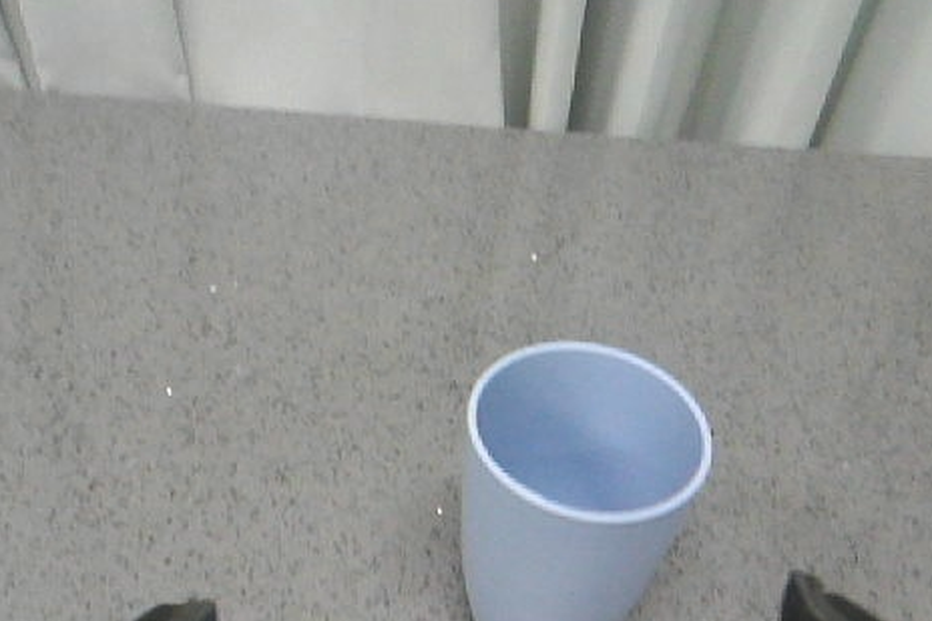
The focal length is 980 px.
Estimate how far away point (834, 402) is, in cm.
49.5
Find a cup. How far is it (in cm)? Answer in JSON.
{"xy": [589, 445], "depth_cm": 36.3}
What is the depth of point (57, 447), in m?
0.412
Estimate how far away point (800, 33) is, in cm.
62.2
